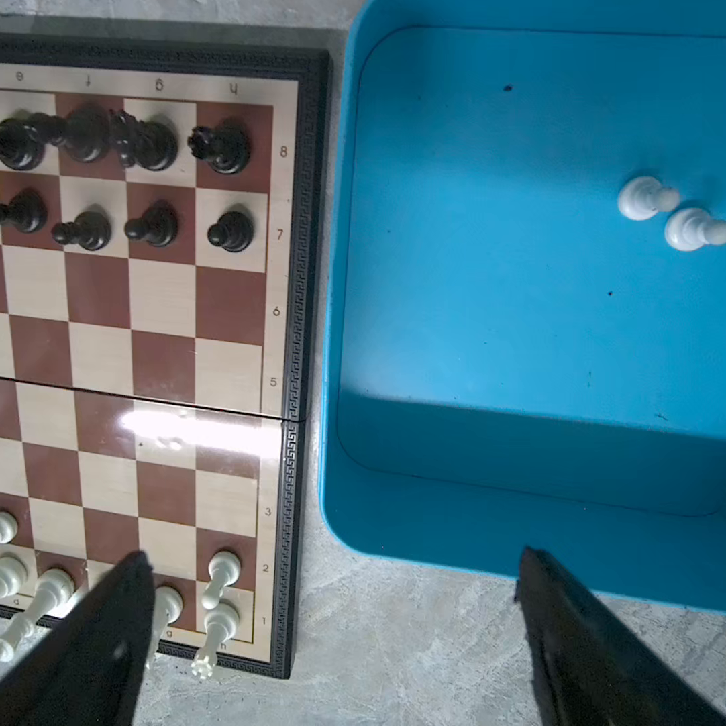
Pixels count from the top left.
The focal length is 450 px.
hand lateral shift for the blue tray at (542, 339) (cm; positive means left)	-9
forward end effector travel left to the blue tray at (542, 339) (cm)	11
